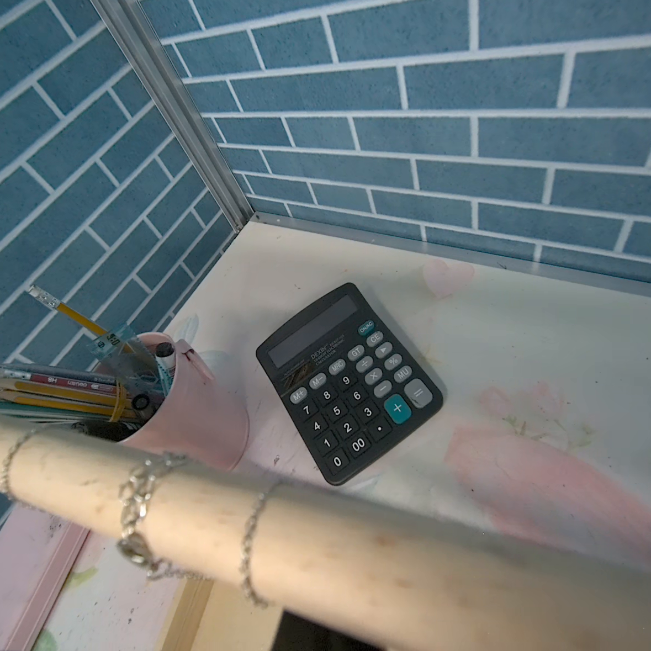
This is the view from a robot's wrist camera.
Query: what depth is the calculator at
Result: roughly 33 cm
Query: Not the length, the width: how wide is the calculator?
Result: roughly 12 cm
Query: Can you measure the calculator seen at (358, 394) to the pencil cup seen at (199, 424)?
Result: roughly 14 cm
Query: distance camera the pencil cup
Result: roughly 30 cm
